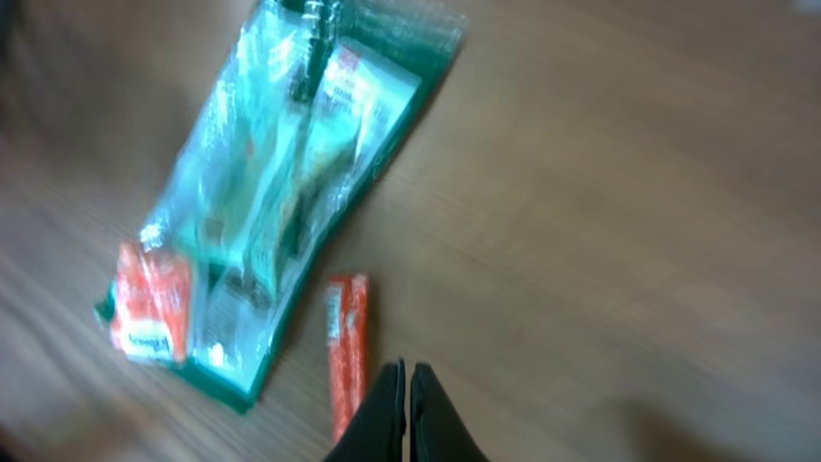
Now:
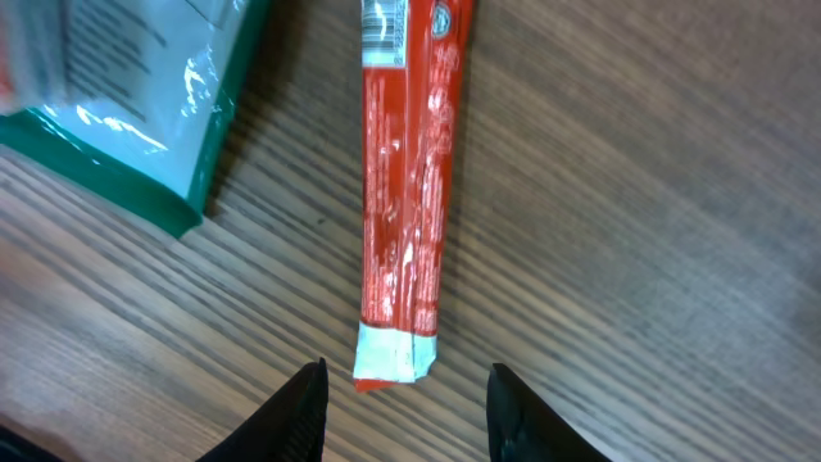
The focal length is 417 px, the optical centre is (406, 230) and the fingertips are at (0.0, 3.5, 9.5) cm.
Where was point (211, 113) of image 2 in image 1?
[264, 354]
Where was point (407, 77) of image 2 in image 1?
[341, 348]
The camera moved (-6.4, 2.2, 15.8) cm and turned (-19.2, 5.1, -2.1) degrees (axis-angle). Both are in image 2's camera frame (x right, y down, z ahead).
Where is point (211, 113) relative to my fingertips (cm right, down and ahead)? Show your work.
Match in image 1: (264, 354)
Lens distortion: small
Without the rotation = (264, 354) rotated by (19.2, -5.1, 2.1) degrees = (226, 207)
Disparity in y = 207 - 113 = 94 px
Pixels from centre = 207 - 230 = -23 px
Depth = (focal length * move down - pixels from centre * move ahead) / disparity = (417 * 2.2 - (-23) * 15.8) / 94 = (917.4 - (-363.4)) / 94 = 1280.8 / 94 = 13.6 cm
Right of the camera = (x - centre x) * depth / focal length = (211 - 406) * 13.6 / 417 = -6.4 cm
Down from the camera = (y - centre y) * depth / focal length = (113 - 230) * 13.6 / 417 = -3.8 cm
Offset = (right, down, depth) - fingertips = (-6.4, -3.8, 13.6) - (0.0, 3.5, 9.5) = (-6.4, -7.3, 4.1) cm
If I closed now, would that point be between the fingertips? no
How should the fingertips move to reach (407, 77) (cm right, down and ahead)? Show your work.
Match in image 1: (341, 348)
Lens distortion: small
Without the rotation = (341, 348) rotated by (19.2, -5.1, 2.1) degrees = (303, 203)
Disparity in y = 203 - 77 = 126 px
Pixels from centre = 203 - 230 = -27 px
Depth = (focal length * move down - pixels from centre * move ahead) / disparity = (417 * 2.2 - (-27) * 15.8) / 126 = (917.4 - (-426.6)) / 126 = 1344 / 126 = 10.7 cm
Right of the camera = (x - centre x) * depth / focal length = (407 - 406) * 10.7 / 417 = 0.0 cm
Down from the camera = (y - centre y) * depth / focal length = (77 - 230) * 10.7 / 417 = -3.9 cm
Offset = (right, down, depth) - fingertips = (0.0, -3.9, 10.7) - (0.0, 3.5, 9.5) = (0.0, -7.4, 1.2) cm
If I closed now, would that point be between the fingertips? no
